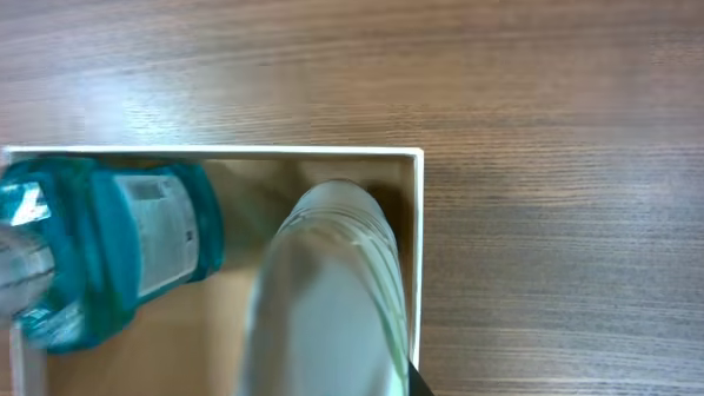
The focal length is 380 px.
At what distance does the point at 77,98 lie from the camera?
10.70 inches

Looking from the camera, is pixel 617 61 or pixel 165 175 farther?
pixel 617 61

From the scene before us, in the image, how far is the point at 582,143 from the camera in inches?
9.84

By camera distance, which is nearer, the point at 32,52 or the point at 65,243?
the point at 65,243

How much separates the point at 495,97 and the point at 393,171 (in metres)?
0.082

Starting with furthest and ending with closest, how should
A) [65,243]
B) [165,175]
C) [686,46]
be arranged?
[686,46] > [165,175] > [65,243]

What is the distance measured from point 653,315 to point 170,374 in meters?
0.340

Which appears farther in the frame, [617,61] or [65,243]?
[617,61]

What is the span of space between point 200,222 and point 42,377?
20.2 cm

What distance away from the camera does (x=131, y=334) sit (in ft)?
0.915

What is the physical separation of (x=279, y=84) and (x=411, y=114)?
0.092 m

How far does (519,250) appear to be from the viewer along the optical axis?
0.257 m

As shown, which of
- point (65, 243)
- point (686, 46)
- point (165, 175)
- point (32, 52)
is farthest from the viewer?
point (32, 52)

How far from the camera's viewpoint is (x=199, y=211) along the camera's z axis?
228mm

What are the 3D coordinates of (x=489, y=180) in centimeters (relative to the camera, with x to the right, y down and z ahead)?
(9.1, -1.1, 25.6)

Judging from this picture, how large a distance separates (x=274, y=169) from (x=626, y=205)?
23.4cm

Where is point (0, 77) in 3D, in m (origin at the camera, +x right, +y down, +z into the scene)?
(-0.259, -0.089, 0.275)

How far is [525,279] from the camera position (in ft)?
0.846

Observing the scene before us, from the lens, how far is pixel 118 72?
0.269 metres

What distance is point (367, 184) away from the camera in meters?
0.259

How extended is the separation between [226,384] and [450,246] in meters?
0.191

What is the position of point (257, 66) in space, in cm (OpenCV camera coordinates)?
(-6.5, -9.0, 26.2)

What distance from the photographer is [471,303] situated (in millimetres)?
261
